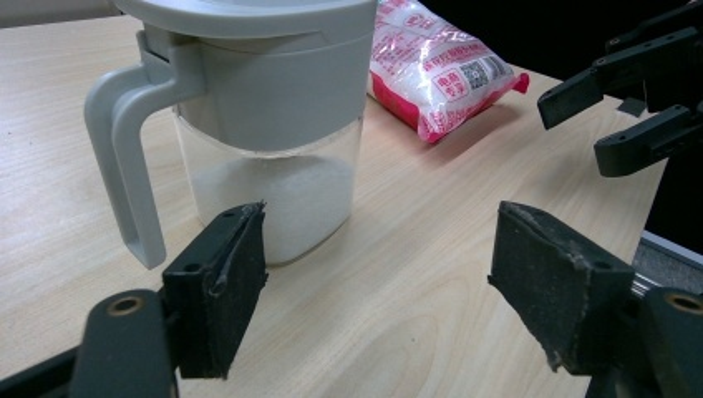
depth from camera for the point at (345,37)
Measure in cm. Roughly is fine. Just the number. 12
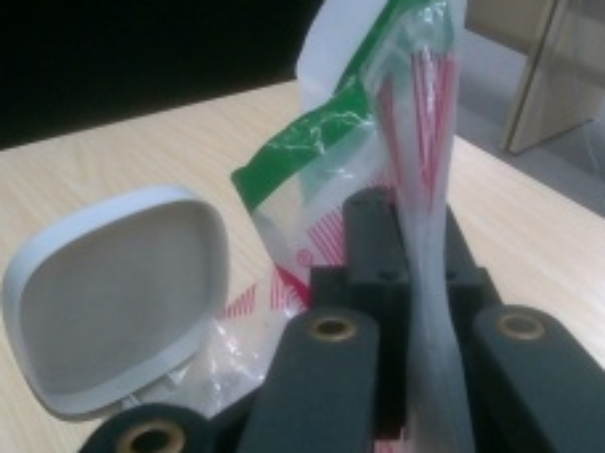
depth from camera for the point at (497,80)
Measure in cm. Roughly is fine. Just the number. 231
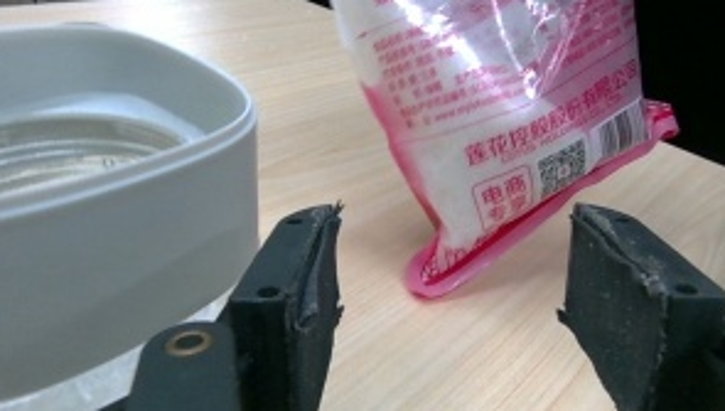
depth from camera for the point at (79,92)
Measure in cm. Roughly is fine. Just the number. 14
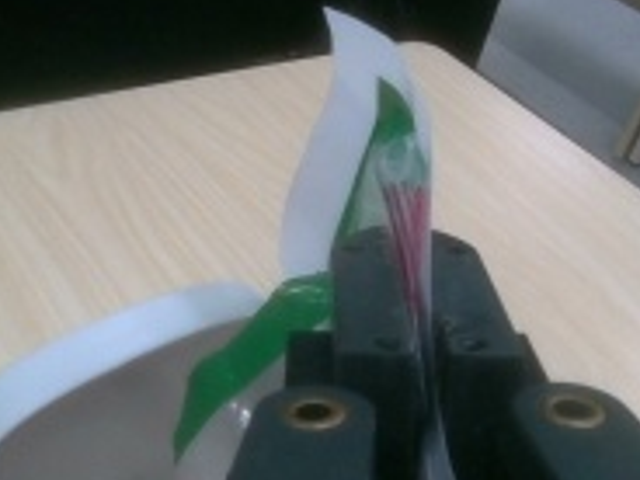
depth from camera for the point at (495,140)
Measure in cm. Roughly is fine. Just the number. 56
